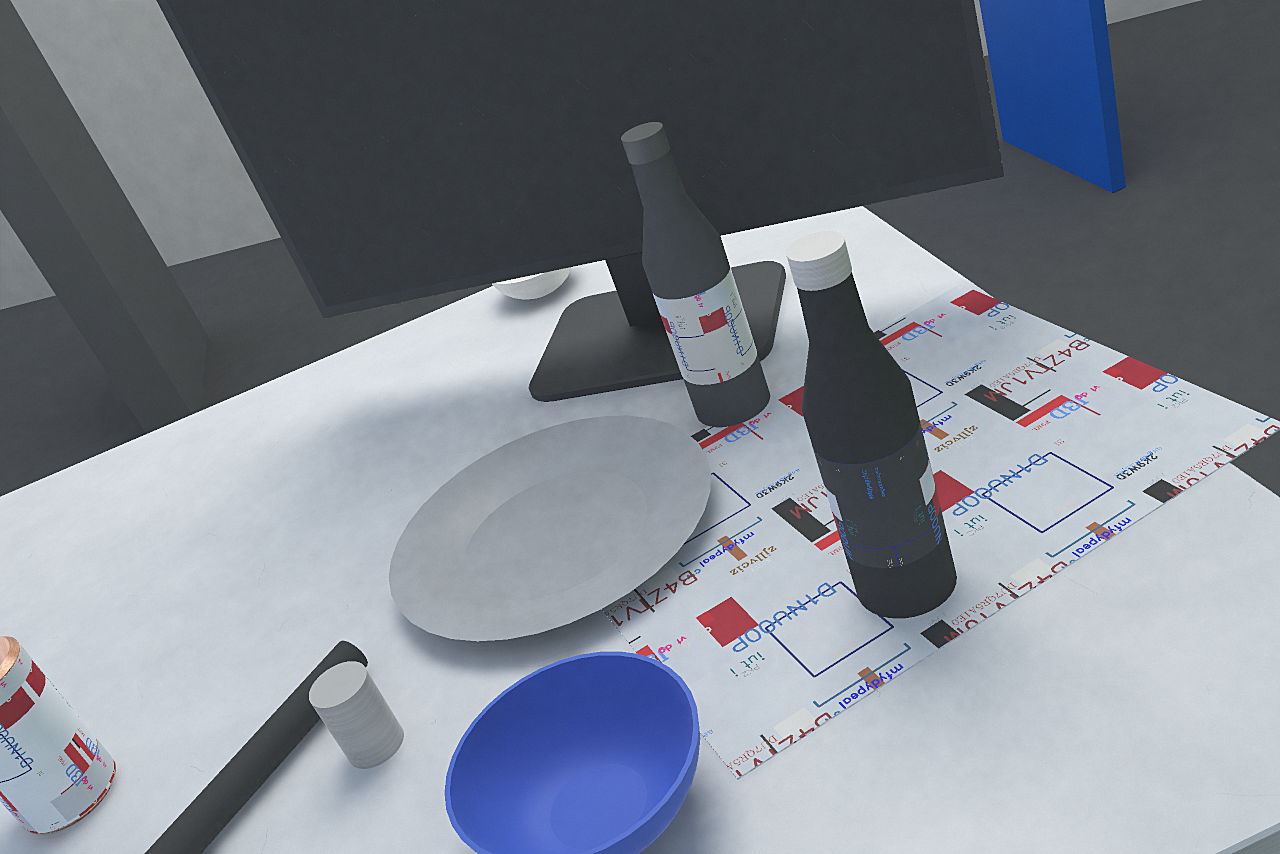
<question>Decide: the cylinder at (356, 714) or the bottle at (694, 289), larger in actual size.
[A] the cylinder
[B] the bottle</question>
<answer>B</answer>
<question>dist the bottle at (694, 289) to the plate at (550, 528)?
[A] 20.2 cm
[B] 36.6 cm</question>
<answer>A</answer>
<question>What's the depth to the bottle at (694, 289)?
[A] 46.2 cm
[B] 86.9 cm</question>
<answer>B</answer>
